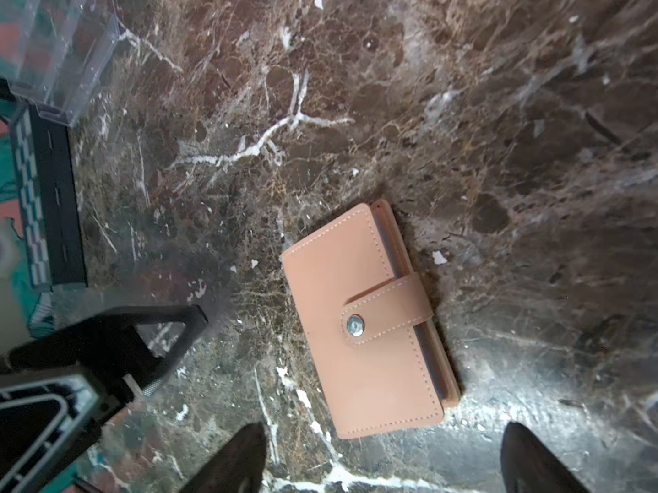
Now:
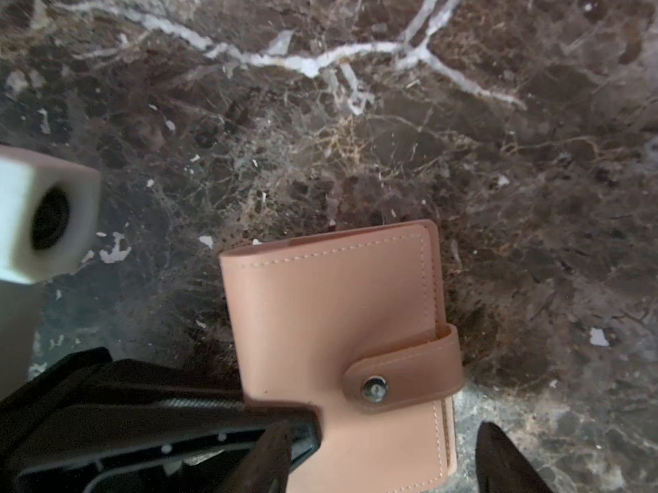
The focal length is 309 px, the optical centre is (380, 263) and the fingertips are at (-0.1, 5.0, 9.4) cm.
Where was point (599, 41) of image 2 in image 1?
[380, 60]
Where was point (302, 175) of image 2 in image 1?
[264, 212]
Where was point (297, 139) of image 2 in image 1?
[258, 192]
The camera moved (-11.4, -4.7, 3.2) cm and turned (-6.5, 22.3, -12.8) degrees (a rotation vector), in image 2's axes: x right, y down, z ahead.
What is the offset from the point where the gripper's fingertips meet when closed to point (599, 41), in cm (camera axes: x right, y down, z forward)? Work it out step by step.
In image 1: (380, 60)
Lens distortion: small
Without the rotation = (380, 60) rotated by (6.5, -22.3, 12.8) degrees = (307, -15)
Shift in x = 307 - 599 = -292 px
Pixels from centre = 307 - 380 = -73 px
Depth = (focal length * move right - pixels from centre * move ahead) / shift = (309 * (-11.4) - (-73) * 3.2) / (-292) = (-3522.6 - (-233.6)) / (-292) = -3289 / (-292) = 11.3 cm
Right of the camera ~ 8.0 cm
Down from the camera ~ -7.7 cm
Offset = (right, down, depth) - fingertips = (8.0, -7.7, 11.3) - (-0.1, 5.0, 9.4) = (8.1, -12.7, 1.9) cm
Between the fingers? no
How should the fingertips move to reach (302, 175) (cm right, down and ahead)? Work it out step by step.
In image 1: (264, 212)
Lens distortion: small
Without the rotation = (264, 212) rotated by (6.5, -22.3, 12.8) degrees = (112, 107)
Shift in x = 112 - 302 = -190 px
Pixels from centre = 112 - 380 = -268 px
Depth = (focal length * move right - pixels from centre * move ahead) / shift = (309 * (-11.4) - (-268) * 3.2) / (-190) = (-3522.6 - (-857.6)) / (-190) = -2665 / (-190) = 14.0 cm
Right of the camera ~ -3.5 cm
Down from the camera ~ -3.8 cm
Offset = (right, down, depth) - fingertips = (-3.5, -3.8, 14.0) - (-0.1, 5.0, 9.4) = (-3.4, -8.8, 4.6) cm
Between the fingers? no
